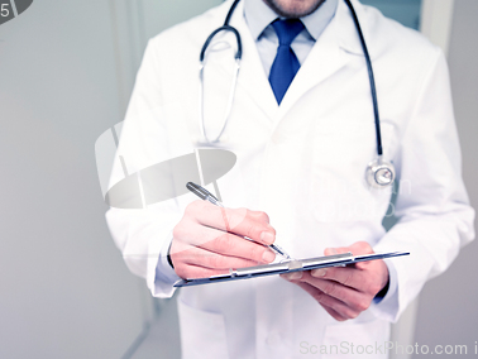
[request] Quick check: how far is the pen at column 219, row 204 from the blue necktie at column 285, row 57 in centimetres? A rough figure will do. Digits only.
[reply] 27
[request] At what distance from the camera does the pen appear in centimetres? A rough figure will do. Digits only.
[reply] 47
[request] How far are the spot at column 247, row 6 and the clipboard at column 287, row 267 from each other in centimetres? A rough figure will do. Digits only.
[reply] 42
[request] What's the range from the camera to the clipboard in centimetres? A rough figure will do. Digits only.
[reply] 41
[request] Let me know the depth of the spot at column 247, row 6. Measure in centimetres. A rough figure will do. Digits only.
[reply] 60
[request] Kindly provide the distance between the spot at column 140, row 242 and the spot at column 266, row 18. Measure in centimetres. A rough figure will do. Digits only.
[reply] 39
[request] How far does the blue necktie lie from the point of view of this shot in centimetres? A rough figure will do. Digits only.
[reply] 59
